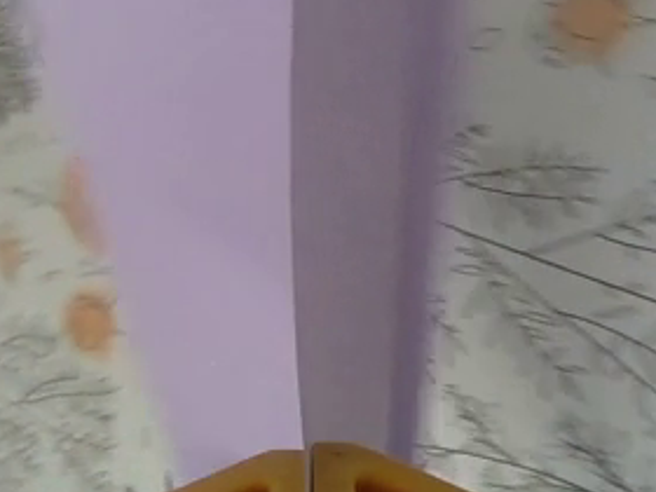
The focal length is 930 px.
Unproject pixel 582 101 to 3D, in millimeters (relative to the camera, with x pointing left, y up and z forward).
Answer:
(-53, 30, 191)

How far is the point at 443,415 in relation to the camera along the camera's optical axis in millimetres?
220

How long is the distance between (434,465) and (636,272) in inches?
2.67

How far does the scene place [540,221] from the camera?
0.200m

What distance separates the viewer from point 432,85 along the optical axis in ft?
0.693

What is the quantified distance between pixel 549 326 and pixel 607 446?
1.06 inches

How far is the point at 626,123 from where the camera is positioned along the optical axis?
0.610 feet

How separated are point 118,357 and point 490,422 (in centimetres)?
12.1

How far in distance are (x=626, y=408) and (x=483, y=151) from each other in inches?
2.42

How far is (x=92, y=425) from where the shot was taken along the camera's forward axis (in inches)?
11.51

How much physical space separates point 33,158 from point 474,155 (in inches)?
6.08

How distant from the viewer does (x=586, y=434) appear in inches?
7.89

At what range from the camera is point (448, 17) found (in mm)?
207

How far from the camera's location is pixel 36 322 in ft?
0.991

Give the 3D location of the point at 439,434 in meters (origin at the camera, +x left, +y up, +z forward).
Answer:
(-0.026, -0.044, 0.221)

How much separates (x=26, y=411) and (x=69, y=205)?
7.4 cm

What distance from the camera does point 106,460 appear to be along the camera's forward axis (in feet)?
0.953

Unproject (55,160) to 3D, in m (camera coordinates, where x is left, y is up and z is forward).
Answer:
(0.086, 0.027, 0.288)
